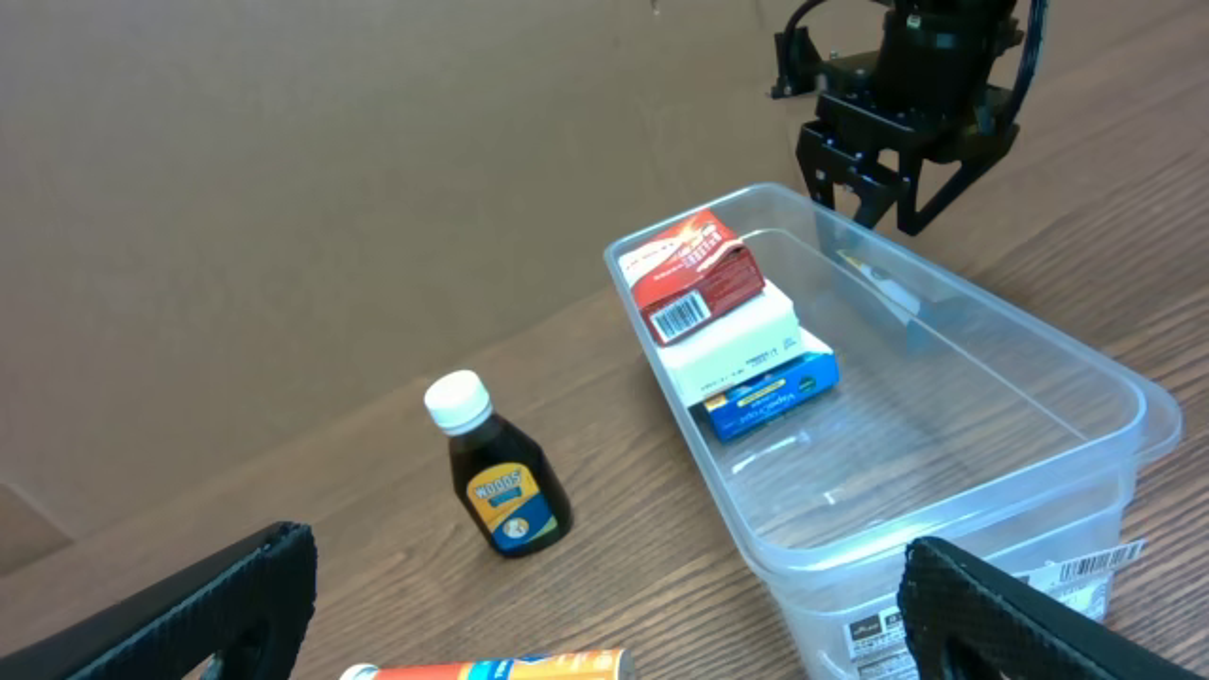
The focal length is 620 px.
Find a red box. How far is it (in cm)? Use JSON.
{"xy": [690, 271], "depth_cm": 34.7}
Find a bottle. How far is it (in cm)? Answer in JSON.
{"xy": [510, 492], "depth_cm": 32.6}
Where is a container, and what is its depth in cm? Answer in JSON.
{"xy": [979, 435], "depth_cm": 28.1}
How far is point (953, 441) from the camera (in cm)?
30.5
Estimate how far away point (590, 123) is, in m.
0.568
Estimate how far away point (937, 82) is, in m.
0.312
